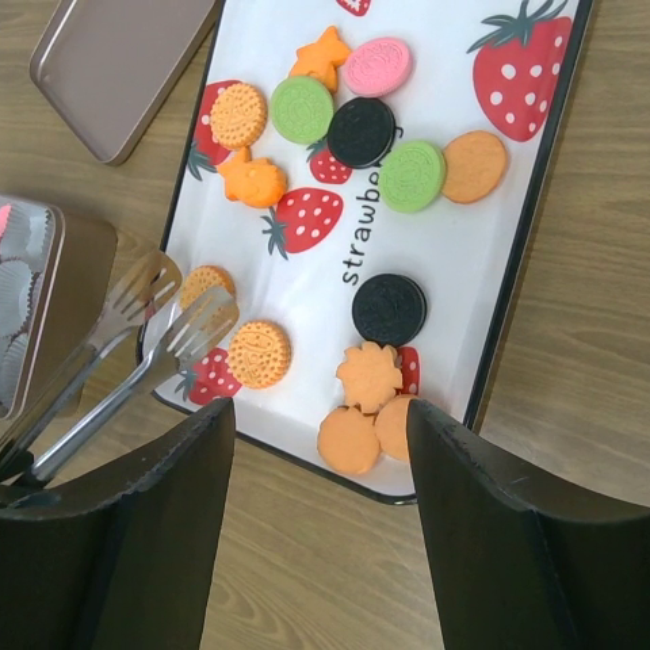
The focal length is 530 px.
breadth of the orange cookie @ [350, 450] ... 3.8cm
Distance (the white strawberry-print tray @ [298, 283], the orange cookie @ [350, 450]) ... 12.0cm
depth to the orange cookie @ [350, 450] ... 32.5cm
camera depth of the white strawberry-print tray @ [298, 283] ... 37.1cm
